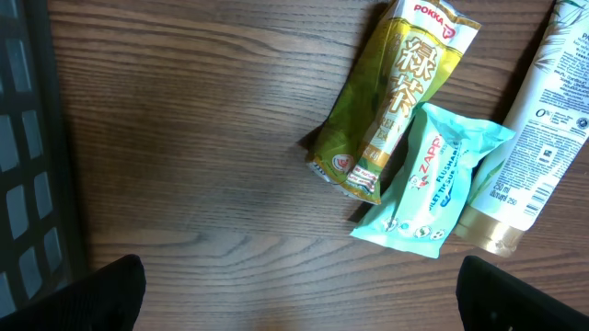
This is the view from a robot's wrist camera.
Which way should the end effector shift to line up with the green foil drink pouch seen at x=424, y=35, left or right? right
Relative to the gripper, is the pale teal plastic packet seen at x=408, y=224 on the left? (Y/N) N
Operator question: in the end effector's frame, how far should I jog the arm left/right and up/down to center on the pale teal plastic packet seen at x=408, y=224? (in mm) 88mm right and 70mm down
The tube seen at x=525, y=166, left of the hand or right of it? right
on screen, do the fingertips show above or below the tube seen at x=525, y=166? below
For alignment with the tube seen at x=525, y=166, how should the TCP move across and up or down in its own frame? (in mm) 167mm right and 23mm down
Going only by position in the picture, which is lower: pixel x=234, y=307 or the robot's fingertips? pixel x=234, y=307
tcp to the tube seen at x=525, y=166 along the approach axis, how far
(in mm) 123mm
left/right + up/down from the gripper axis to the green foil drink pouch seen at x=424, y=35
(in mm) 75mm right and 65mm up
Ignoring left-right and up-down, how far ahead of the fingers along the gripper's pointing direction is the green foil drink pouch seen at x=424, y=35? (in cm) 11.7cm
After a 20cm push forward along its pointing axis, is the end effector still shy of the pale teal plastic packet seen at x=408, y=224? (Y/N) N
